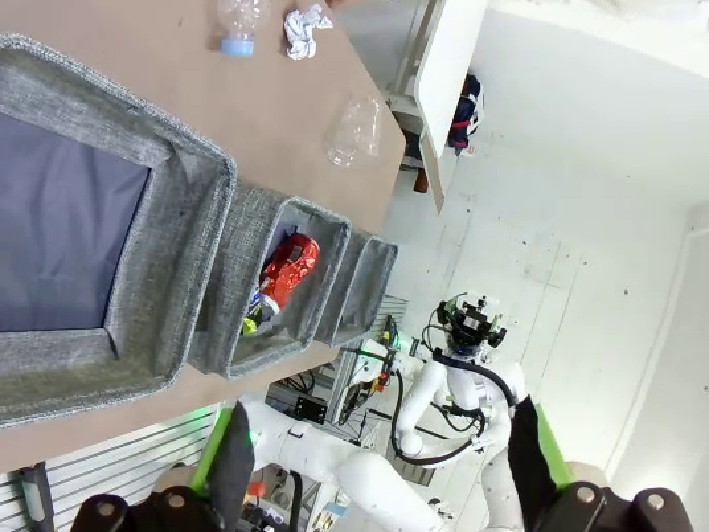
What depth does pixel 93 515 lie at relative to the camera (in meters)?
0.083

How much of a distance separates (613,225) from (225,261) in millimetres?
3809

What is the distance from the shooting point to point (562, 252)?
3659 mm

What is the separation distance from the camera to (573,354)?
3551 mm

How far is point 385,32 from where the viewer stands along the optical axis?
86.69 inches

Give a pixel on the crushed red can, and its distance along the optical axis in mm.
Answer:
(286,266), 680 mm

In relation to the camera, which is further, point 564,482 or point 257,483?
point 257,483

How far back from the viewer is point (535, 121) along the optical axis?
3154mm

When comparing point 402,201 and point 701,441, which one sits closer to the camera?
point 701,441

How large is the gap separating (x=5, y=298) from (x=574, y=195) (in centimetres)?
398.9

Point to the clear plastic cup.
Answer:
(356,130)

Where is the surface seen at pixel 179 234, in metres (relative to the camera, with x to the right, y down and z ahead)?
(-0.167, -0.031, 0.437)

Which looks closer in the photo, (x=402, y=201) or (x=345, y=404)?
(x=345, y=404)

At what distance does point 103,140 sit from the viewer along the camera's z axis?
1.128 feet

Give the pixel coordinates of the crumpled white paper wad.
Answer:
(304, 28)

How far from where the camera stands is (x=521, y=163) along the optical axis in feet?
12.387

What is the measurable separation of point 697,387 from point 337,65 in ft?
9.772

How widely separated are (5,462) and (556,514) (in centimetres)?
43.4

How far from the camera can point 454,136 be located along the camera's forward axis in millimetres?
2592

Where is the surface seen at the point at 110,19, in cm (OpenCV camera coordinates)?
(-19.0, -19.6, 30.9)
